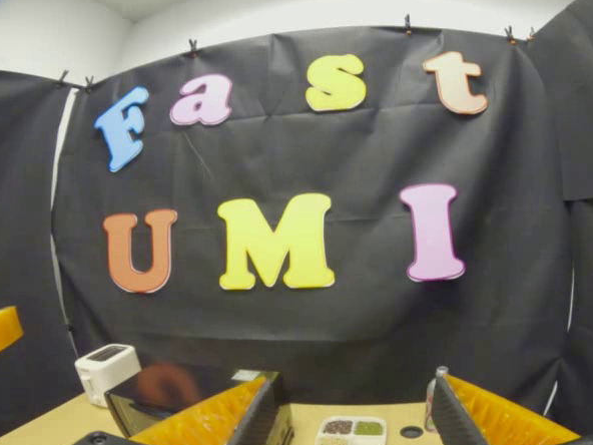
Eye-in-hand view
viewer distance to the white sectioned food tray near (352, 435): 53.9 centimetres
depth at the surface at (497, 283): 72.0 centimetres
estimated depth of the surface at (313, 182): 89.4 centimetres
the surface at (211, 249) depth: 92.7 centimetres
